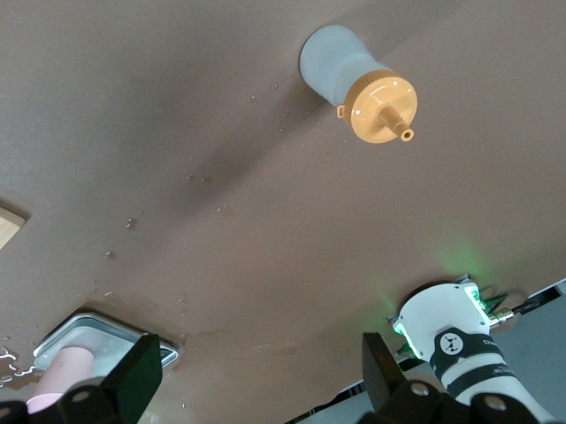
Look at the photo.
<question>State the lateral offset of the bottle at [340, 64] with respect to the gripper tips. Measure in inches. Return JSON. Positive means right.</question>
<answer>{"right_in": 2.4}</answer>
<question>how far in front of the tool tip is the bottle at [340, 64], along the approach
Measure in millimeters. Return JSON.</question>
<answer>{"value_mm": 154}</answer>
